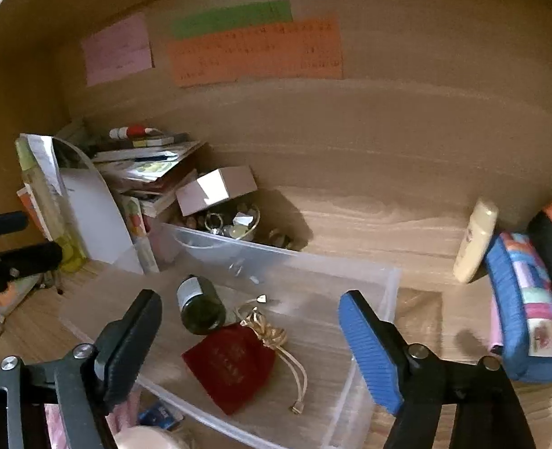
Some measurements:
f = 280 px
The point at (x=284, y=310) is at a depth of 11.1 inches.
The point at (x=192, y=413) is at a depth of 5.1 inches.
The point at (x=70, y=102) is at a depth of 14.4 inches.
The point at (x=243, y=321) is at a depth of 9.7 inches.
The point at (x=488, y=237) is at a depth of 9.3 inches.
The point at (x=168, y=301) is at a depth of 11.8 inches.
